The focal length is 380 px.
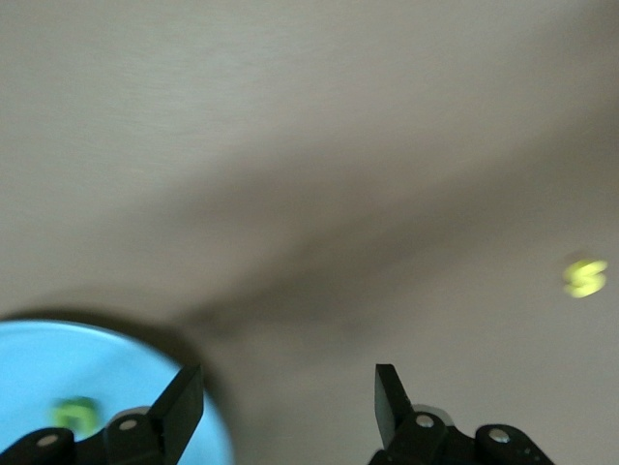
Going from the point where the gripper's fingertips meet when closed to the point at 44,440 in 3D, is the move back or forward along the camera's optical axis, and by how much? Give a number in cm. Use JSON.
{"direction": "back", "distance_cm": 6.5}

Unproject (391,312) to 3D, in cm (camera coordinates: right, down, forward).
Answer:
(5.3, 5.0, 25.0)

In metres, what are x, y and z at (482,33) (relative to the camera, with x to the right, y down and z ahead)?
(0.098, -0.117, 0.214)

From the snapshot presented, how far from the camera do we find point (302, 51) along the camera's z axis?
0.201 m

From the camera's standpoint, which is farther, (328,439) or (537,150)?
(328,439)

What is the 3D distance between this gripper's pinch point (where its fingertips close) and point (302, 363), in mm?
87

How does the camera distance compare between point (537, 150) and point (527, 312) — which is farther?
point (527, 312)

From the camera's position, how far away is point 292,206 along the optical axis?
0.726 ft

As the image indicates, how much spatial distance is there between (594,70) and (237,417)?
12.53 inches

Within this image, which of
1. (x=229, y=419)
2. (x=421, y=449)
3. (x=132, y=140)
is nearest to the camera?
(x=421, y=449)

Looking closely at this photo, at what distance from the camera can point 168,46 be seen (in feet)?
0.623

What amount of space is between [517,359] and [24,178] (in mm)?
339

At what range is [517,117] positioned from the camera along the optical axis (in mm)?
230

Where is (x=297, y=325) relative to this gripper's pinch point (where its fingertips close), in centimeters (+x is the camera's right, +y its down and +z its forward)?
(0.1, -0.6, 7.7)

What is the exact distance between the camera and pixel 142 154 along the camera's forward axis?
20.1 cm

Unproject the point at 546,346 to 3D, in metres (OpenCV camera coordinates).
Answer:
(0.177, 0.083, 0.280)

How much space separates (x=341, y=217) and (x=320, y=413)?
140 mm

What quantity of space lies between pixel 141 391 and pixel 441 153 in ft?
0.763

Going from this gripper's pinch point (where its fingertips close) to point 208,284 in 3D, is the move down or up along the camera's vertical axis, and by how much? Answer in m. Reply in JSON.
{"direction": "up", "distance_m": 0.034}

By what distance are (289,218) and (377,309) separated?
0.085m

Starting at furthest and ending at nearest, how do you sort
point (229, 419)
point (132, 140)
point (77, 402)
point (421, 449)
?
point (229, 419) → point (77, 402) → point (132, 140) → point (421, 449)

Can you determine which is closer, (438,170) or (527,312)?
(438,170)

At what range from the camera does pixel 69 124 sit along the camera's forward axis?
0.628ft

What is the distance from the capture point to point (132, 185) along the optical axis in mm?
204

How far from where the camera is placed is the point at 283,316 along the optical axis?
0.781 ft

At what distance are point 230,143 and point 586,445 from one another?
373 millimetres

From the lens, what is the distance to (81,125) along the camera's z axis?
192 mm
